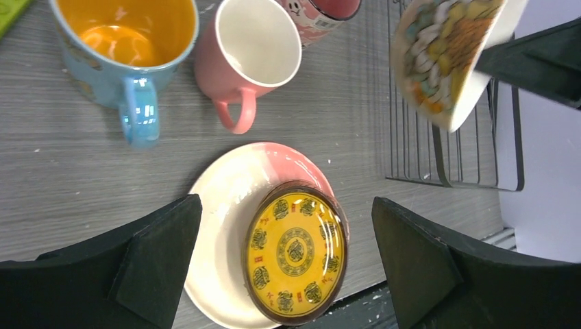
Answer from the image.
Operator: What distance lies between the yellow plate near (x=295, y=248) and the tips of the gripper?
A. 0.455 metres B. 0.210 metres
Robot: B
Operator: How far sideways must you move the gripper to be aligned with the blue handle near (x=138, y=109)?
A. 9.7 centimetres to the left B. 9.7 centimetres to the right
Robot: A
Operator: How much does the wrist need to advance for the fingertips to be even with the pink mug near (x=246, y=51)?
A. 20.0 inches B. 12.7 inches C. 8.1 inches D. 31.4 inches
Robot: C
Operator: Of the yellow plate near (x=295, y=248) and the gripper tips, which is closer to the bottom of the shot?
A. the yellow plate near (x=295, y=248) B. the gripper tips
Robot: A
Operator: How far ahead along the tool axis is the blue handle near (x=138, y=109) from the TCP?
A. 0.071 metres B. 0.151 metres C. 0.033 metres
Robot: A
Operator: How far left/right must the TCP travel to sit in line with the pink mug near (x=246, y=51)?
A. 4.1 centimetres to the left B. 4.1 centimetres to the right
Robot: A
